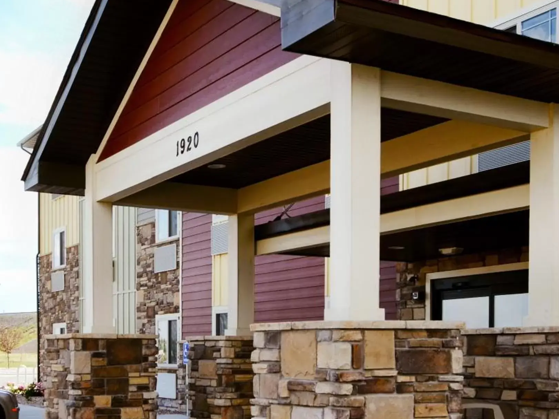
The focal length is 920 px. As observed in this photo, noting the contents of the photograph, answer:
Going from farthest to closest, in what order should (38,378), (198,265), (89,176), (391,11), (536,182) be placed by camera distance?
(38,378)
(198,265)
(89,176)
(536,182)
(391,11)

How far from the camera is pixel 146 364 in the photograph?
38.7 feet

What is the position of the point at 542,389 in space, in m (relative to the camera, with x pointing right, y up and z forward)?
(2.25, -1.54, 7.96)

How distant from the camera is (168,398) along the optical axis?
22161mm

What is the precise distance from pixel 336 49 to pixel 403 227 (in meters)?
5.12

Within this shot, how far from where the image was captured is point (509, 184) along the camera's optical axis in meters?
10.3

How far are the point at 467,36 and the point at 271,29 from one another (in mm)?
2104

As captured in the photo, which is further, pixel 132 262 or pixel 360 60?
pixel 132 262

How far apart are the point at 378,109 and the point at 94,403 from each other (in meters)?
5.93

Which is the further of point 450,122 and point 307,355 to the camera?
point 450,122

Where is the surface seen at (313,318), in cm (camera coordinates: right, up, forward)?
(64, -205, 1727)

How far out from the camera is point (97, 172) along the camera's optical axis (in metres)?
12.4

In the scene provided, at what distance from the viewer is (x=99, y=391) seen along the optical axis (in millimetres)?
11372

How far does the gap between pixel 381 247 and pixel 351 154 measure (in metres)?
6.66

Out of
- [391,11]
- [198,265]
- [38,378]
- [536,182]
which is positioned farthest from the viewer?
[38,378]

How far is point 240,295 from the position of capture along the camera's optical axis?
532 inches

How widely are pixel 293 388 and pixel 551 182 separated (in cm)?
305

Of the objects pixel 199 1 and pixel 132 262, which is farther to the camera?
pixel 132 262

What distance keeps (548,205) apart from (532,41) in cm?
164

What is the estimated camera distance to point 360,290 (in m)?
7.07

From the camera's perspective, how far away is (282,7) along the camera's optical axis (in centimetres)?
717

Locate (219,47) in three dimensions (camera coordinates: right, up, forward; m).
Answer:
(-0.62, 1.65, 9.45)

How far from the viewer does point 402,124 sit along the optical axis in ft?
31.6
